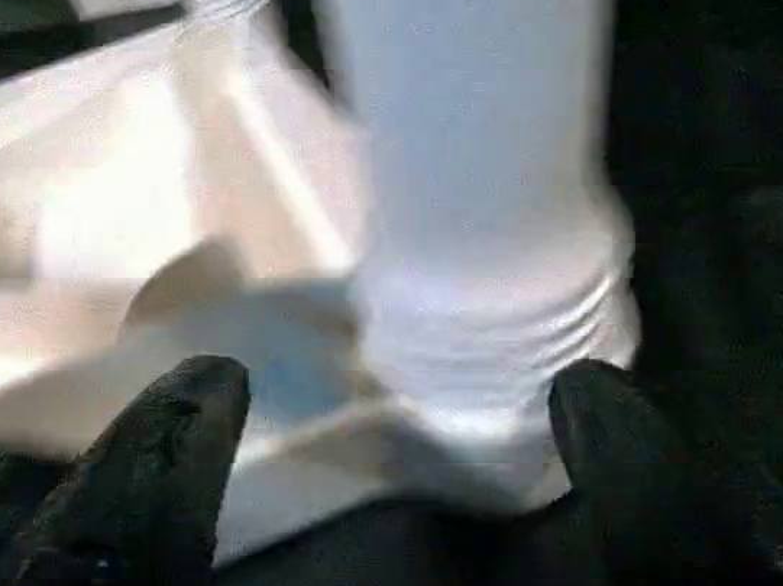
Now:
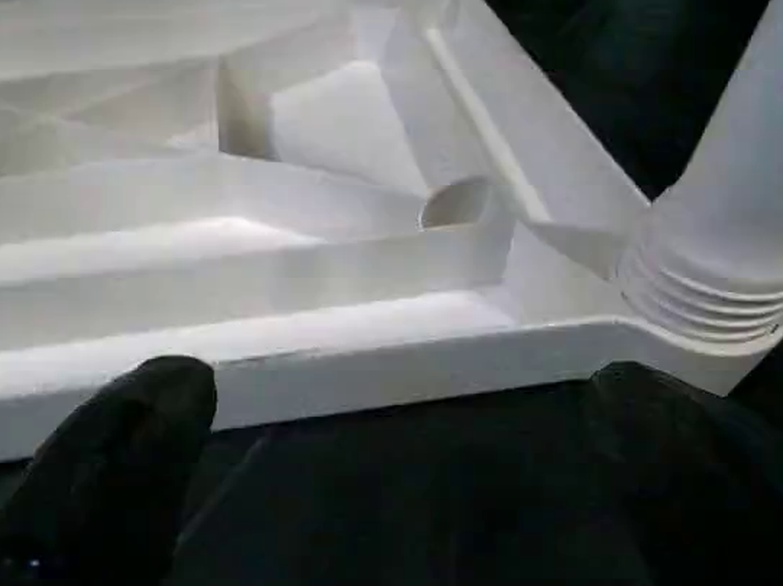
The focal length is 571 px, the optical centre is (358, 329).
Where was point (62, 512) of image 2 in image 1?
on the gripper
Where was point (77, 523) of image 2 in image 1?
on the gripper
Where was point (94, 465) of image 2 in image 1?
on the gripper
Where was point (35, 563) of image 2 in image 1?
on the gripper
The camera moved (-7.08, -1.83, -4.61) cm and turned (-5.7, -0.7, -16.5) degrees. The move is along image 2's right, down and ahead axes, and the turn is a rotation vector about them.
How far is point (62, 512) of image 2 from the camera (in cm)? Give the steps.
Match in image 1: it moves with the camera, so can't triangulate
Estimated depth ~ 6.4 cm
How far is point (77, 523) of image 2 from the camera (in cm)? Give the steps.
Match in image 1: it moves with the camera, so can't triangulate
Estimated depth ~ 6.5 cm
